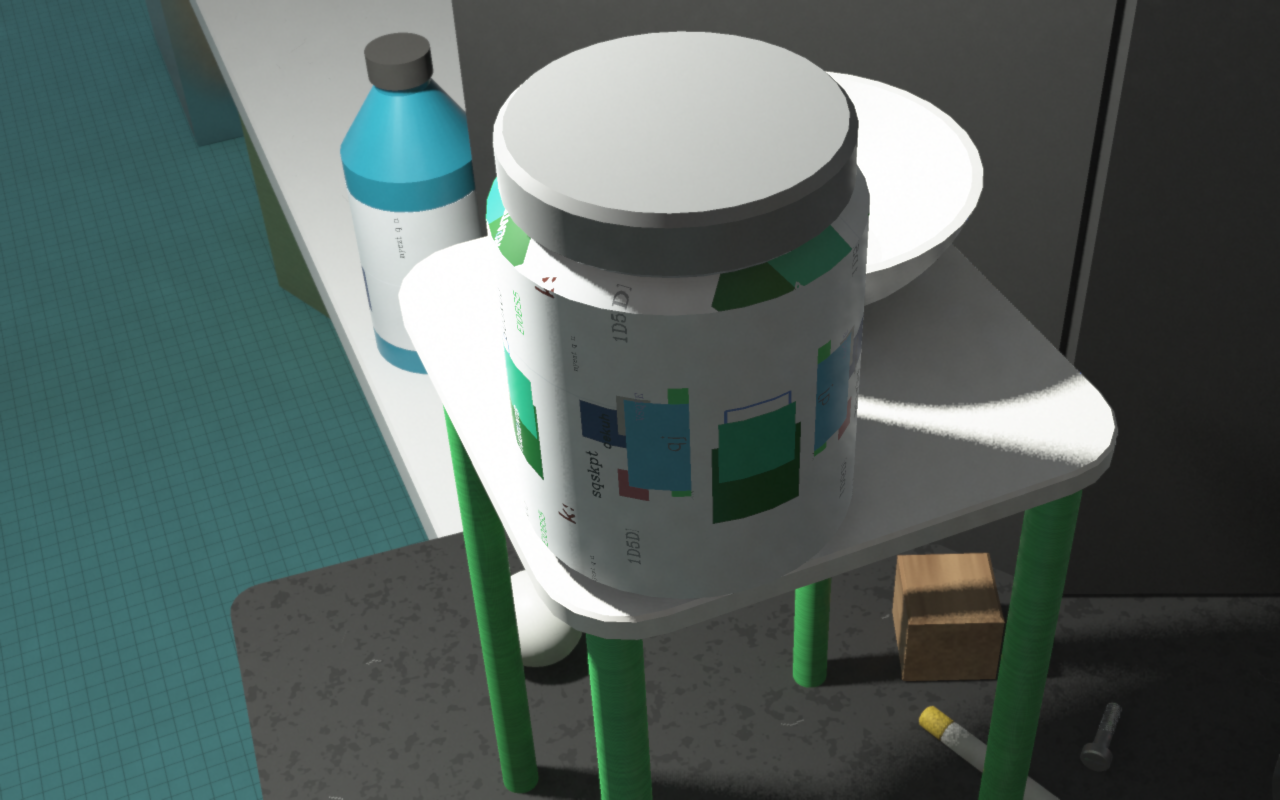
### Is distance camera to the bolt located at 1099,748 smaller than 0.8m?
Yep

### How do the bottle located at 405,181 and the cube located at 947,617 compare, which is closer to the camera?
The cube

### Is the distance from the camera to the jar located at 681,308 greater than the distance to the spot at 1163,468?
Nope

